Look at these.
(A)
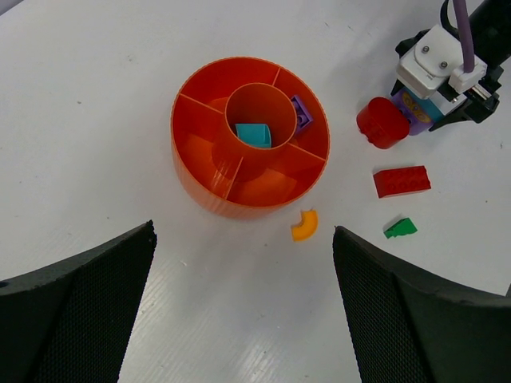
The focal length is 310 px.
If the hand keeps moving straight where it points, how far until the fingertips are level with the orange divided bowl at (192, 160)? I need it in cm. 15.8
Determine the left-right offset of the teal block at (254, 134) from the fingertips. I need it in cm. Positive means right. 0.4
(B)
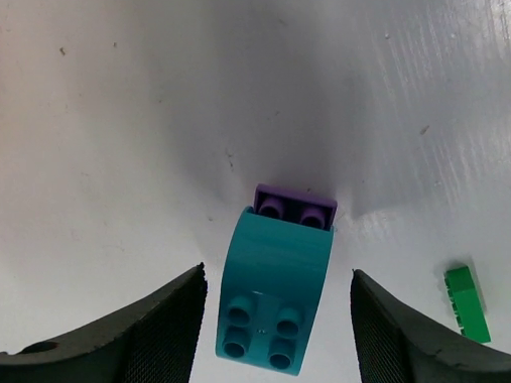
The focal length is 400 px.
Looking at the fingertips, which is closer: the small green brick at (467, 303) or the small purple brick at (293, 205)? small purple brick
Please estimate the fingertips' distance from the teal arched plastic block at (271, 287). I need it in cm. 2.2
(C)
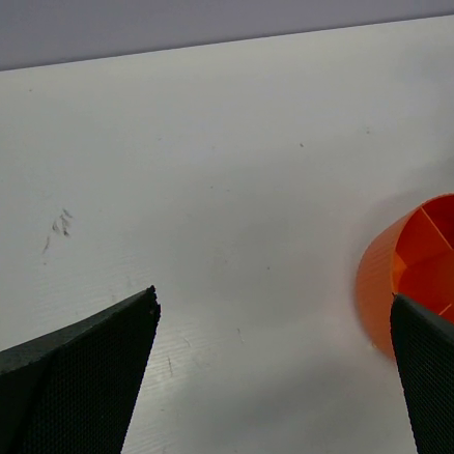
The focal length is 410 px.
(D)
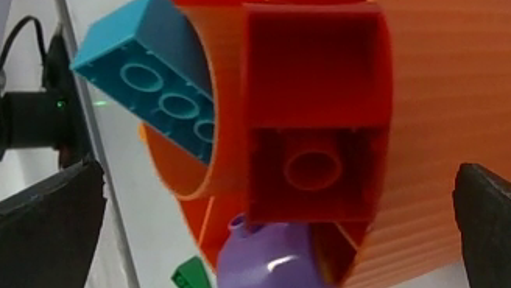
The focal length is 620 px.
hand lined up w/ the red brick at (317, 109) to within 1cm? no
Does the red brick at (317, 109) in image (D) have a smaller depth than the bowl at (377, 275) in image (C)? yes
